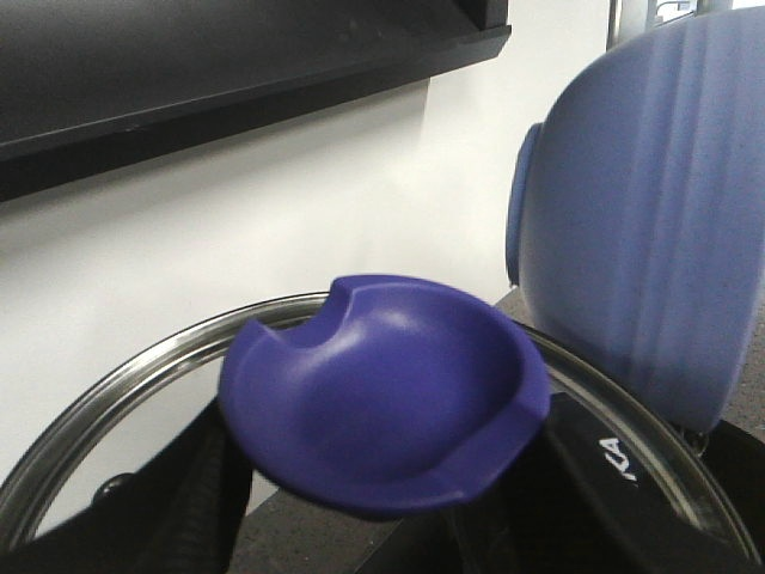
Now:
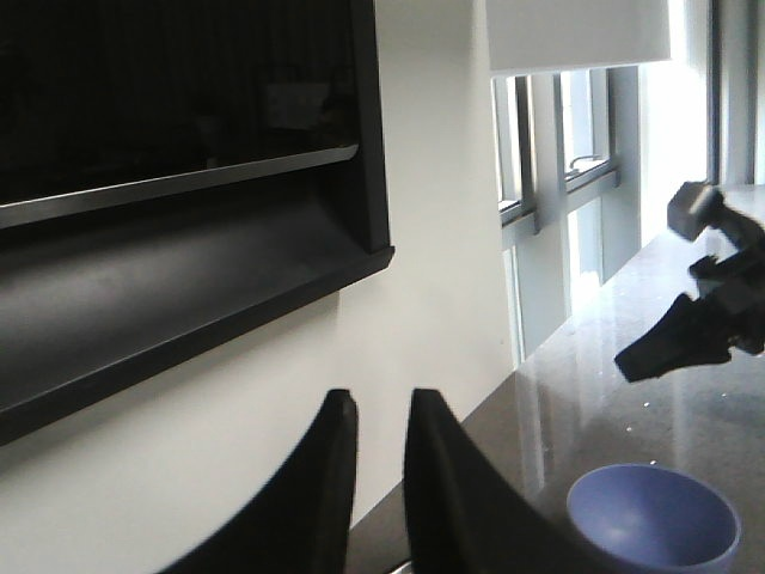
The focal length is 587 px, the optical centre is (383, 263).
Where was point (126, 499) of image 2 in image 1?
[179, 306]
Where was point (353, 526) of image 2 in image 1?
on the gripper
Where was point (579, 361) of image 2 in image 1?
hidden
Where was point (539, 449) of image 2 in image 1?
hidden
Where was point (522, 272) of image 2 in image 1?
hidden
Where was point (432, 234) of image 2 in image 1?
[536, 38]
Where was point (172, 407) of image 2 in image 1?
[232, 203]
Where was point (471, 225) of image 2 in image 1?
[579, 36]
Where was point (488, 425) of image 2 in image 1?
hidden
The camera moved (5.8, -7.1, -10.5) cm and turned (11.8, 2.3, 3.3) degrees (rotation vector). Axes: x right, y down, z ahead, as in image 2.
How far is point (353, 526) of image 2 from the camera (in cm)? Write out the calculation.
Same point in image 1: it moves with the camera, so can't triangulate
Depth ~ 6.7 cm
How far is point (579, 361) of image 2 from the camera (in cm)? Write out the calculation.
Same point in image 1: hidden, so can't triangulate
Depth ~ 99.9 cm
